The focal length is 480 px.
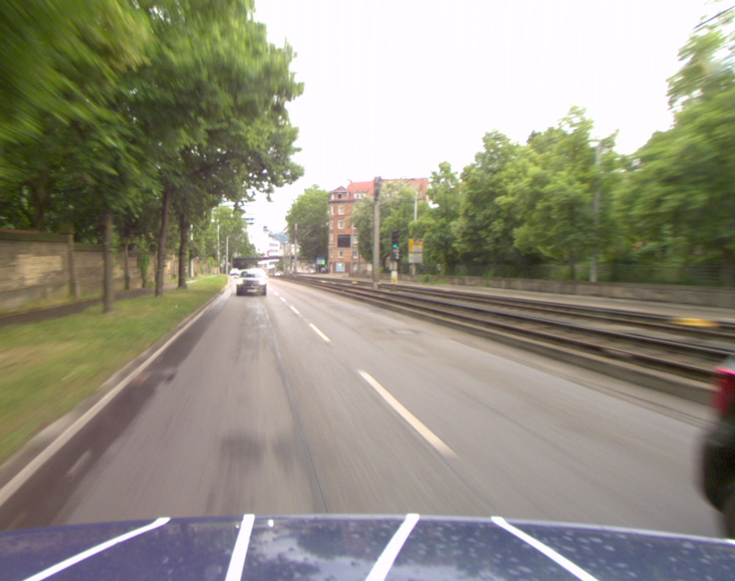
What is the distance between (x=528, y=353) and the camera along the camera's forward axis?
9142 millimetres

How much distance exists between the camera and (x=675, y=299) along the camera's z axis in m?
25.4

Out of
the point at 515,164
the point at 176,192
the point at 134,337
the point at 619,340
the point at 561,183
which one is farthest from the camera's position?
the point at 515,164

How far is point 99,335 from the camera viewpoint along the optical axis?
9.41 meters

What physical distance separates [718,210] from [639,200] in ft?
8.65

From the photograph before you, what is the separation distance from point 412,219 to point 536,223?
2730cm

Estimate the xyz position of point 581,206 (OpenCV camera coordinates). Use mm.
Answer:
(12366, -5192, 33552)

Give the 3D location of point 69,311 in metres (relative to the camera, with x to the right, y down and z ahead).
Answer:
(-10.12, 0.76, 14.65)

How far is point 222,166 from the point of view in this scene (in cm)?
2035

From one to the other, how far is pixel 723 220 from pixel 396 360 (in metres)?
20.8

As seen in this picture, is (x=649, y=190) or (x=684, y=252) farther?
(x=684, y=252)

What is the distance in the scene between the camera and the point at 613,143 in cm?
3289

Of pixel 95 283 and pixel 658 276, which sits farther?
pixel 658 276

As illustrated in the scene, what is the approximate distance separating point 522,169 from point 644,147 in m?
16.3

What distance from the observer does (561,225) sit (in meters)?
33.2

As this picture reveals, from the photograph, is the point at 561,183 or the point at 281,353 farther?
the point at 561,183

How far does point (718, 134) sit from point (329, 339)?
63.7ft

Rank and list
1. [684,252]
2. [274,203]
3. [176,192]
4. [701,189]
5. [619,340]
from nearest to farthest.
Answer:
[619,340], [176,192], [701,189], [274,203], [684,252]

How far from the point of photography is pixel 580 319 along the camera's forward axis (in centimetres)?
1555

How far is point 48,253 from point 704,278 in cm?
3454

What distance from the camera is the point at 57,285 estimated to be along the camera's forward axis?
16.1 meters

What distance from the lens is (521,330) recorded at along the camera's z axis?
1364 cm

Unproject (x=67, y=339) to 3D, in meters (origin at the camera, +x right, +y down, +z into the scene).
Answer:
(-6.06, 1.02, 8.69)
